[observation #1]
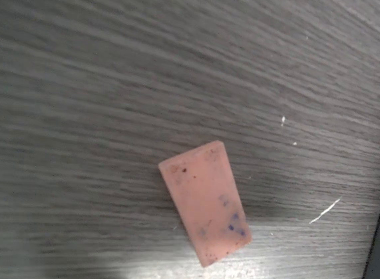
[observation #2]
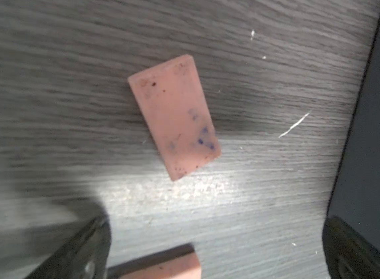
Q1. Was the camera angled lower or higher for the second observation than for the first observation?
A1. lower

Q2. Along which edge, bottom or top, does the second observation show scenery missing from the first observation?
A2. bottom

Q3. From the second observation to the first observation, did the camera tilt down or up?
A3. up

